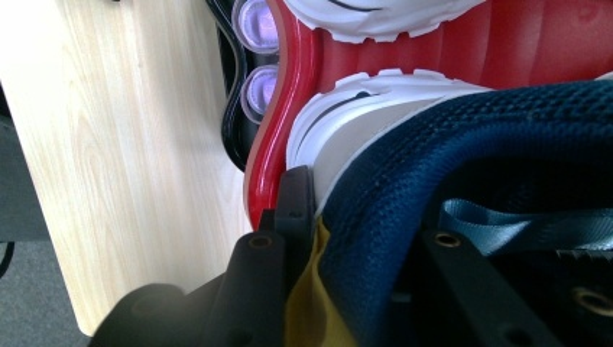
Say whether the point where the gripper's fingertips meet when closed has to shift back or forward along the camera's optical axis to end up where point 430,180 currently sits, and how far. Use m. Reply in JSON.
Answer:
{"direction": "back", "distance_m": 0.037}

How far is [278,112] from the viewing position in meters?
0.152

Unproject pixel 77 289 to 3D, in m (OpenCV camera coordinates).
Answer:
(-0.334, 0.171, 0.455)

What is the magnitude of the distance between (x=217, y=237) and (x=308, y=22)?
419 millimetres

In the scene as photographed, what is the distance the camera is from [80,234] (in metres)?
0.436

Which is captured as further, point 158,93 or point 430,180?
point 158,93

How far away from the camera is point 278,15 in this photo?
0.142m

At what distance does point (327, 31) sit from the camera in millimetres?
139

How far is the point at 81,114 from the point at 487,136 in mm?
463

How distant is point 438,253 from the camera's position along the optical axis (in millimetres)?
69

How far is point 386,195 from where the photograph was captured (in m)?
0.074

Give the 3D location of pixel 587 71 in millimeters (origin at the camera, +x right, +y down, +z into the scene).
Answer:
(116, -42, 129)

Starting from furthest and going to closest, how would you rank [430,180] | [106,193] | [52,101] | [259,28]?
[106,193]
[52,101]
[259,28]
[430,180]

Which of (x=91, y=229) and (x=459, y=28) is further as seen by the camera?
(x=91, y=229)

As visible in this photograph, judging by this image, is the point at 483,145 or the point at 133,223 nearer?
the point at 483,145

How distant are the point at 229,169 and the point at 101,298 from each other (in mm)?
273

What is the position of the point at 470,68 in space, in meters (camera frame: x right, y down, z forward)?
(0.073, -0.046, 0.138)

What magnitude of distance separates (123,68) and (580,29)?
0.440 meters

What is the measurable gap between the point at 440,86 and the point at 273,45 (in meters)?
0.224

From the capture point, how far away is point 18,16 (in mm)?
352

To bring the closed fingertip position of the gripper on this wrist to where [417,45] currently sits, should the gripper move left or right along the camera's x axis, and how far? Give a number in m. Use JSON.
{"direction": "right", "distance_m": 0.040}

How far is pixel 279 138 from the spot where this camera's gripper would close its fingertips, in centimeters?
5.1

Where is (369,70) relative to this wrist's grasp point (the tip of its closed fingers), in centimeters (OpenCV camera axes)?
(1.9, -5.1, 2.4)

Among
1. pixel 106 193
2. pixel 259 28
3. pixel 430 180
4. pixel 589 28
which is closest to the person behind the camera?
pixel 430 180

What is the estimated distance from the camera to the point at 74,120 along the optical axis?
15.54 inches

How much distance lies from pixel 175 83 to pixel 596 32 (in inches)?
16.32

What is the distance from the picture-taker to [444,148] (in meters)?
0.076
